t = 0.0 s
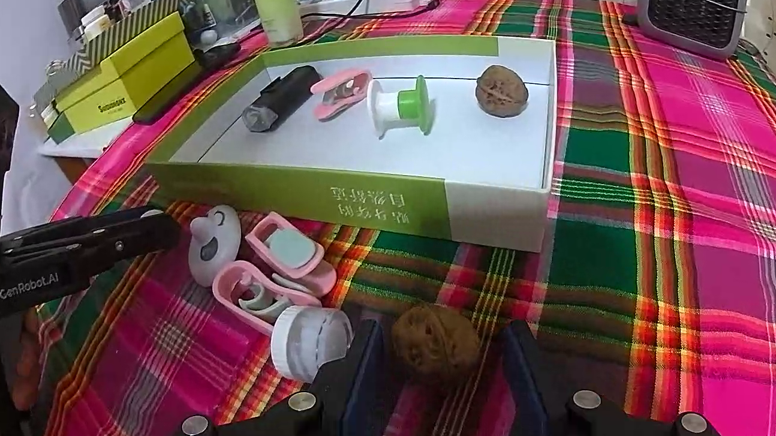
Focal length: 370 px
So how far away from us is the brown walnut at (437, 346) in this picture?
4.2 inches
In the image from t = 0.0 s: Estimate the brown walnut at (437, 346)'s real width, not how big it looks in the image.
1.1 inches
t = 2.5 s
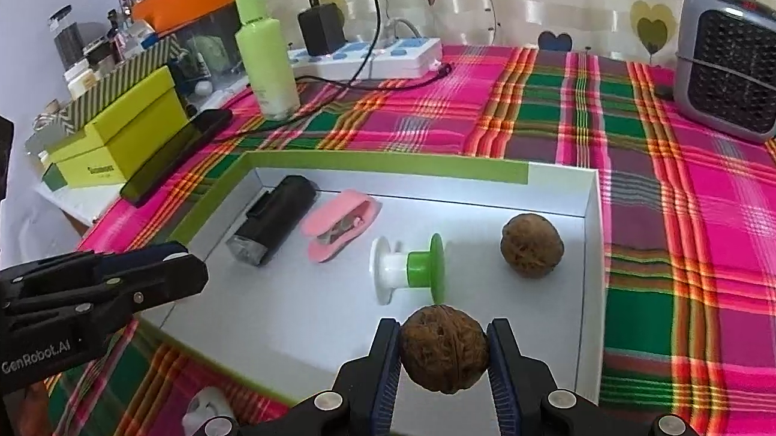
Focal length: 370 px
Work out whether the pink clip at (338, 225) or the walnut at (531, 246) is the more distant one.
The pink clip
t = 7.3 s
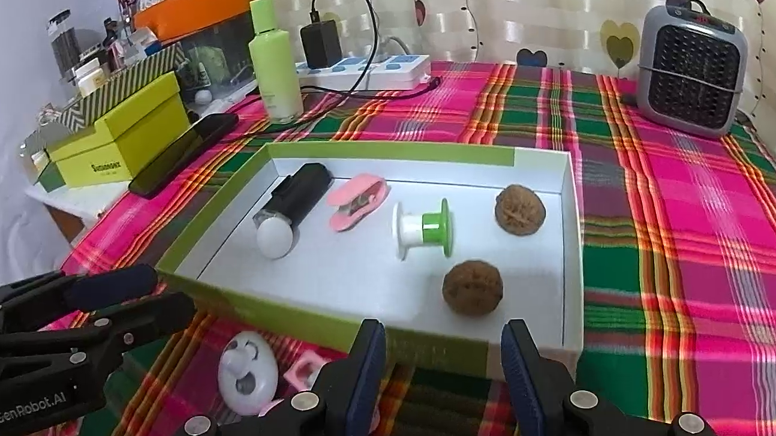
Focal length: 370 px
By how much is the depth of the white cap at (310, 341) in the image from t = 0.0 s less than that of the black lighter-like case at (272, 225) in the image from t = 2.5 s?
4.1 inches
